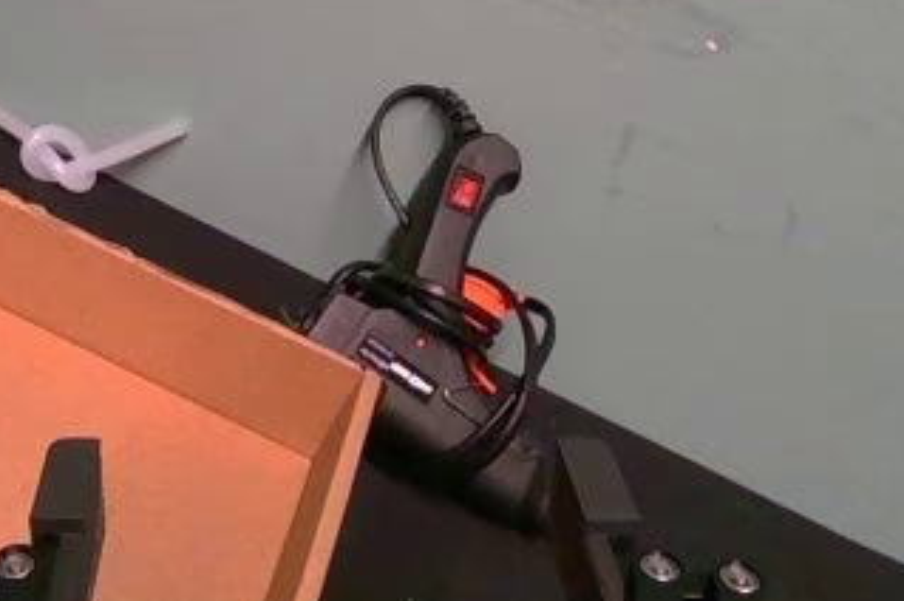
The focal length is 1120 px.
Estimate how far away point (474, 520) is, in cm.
35.8
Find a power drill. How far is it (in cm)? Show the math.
Pixel: (412, 313)
Endpoints: (425, 476), (439, 88)
Size in pixels = sqrt((439 - 425)^2 + (476 - 88)^2) = 388 px
Actual size: about 13.4 cm
Distance = focal length * actual size / size in pixels = 1120 * 13.4 / 388 = 38.7 cm
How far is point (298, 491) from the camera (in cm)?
34.0
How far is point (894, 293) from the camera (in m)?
0.381
